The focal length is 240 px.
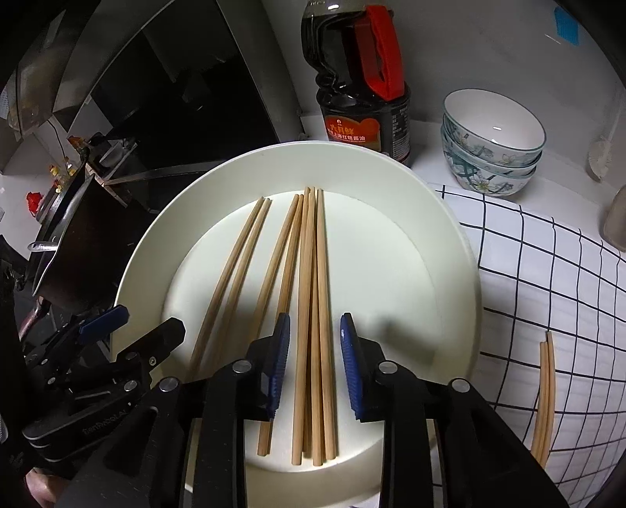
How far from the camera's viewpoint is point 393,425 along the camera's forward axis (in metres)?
0.051

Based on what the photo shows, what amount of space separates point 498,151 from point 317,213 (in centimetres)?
18.2

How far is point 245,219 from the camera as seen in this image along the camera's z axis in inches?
9.79

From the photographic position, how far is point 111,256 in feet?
0.706

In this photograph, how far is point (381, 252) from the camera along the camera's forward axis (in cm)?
19.3

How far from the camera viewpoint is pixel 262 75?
0.722 ft

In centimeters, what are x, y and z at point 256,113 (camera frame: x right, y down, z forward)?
(-7.4, -19.5, 25.6)

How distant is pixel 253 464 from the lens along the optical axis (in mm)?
131

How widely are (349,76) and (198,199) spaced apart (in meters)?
0.196

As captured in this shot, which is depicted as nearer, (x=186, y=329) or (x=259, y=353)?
(x=259, y=353)

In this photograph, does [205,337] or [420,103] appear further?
[420,103]

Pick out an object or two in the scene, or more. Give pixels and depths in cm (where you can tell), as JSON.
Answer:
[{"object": "dark soy sauce bottle", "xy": [364, 90], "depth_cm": 17.6}, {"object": "large white plate", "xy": [442, 242], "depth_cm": 14.2}, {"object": "checked cloth", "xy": [547, 274]}]

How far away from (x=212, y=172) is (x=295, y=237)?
11.2cm

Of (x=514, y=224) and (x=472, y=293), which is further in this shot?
(x=514, y=224)

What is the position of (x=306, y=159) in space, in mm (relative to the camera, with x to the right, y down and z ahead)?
(-8, -101, 211)

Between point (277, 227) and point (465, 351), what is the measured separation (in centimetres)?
19.2

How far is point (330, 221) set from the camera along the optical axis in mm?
220

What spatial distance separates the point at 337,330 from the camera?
17.2cm
